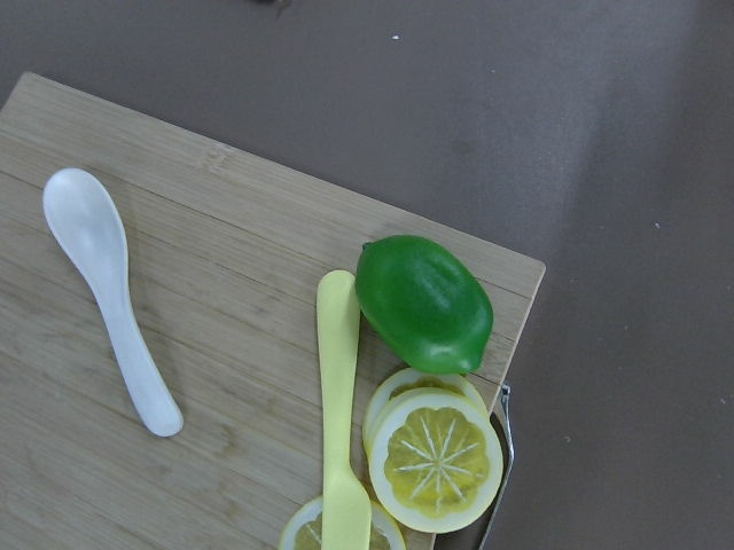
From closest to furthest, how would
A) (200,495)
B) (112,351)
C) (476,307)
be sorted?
(476,307)
(200,495)
(112,351)

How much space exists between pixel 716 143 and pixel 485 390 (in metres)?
0.18

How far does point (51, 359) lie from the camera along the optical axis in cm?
28.5

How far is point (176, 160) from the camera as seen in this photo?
0.30 metres

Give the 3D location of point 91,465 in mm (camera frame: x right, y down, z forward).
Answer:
(-141, 98, 270)

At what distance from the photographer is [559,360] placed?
0.27 metres

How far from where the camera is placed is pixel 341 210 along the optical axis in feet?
0.94

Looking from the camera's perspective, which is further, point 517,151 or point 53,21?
point 53,21

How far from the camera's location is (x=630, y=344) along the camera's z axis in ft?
0.88

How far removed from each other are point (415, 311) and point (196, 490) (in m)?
0.14

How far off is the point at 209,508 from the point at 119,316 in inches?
4.13

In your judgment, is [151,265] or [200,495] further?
[151,265]

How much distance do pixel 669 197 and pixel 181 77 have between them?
291mm

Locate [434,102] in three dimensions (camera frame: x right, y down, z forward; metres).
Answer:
(0.038, -0.099, 0.308)

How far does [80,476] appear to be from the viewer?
0.27 m

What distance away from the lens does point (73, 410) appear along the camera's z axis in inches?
10.92

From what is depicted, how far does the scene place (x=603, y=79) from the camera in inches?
11.82

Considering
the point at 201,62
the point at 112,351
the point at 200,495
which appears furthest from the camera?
the point at 201,62

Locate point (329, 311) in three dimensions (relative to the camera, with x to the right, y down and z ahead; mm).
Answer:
(-19, 19, 265)

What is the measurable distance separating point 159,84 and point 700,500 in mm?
373

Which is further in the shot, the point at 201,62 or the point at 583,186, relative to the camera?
the point at 201,62

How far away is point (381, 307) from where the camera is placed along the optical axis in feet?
0.76

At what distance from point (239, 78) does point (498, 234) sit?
183 millimetres
